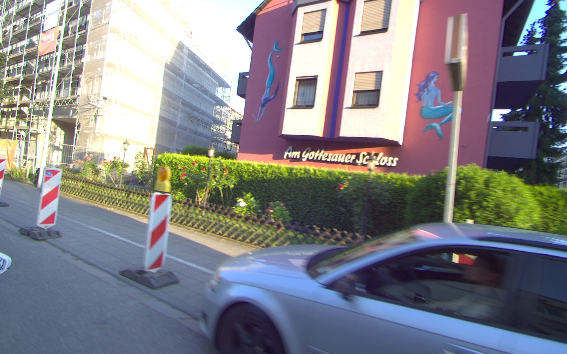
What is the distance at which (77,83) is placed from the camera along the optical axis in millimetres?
20815

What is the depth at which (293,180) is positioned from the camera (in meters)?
9.63

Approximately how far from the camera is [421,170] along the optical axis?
36.9 ft

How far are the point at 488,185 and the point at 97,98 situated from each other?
732 inches

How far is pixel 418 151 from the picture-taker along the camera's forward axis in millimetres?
11327

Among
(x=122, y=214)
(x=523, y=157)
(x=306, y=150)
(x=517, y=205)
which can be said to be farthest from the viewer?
(x=306, y=150)

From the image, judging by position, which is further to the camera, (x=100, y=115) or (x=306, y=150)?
(x=100, y=115)

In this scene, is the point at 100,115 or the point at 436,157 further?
the point at 100,115

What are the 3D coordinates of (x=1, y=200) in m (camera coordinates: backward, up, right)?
(-8.91, -0.46, -8.67)

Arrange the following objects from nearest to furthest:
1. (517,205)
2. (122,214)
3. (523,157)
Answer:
(517,205) → (122,214) → (523,157)

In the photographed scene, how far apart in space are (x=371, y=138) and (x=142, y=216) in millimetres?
8401

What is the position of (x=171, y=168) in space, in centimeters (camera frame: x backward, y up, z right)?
(-1308, 71, -511)

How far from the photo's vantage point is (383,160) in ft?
38.8

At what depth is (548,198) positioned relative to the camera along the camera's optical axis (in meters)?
6.72

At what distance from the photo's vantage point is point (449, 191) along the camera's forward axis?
547cm

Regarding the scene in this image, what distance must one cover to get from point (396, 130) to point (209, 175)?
7090mm

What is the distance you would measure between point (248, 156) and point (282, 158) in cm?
209

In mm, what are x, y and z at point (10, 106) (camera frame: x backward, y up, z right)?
(-25623, 6674, -24156)

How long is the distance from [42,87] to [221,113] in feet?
49.2

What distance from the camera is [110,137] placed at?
61.6ft

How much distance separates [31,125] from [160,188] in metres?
23.0

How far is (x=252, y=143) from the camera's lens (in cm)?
1533

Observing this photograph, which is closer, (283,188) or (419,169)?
(283,188)
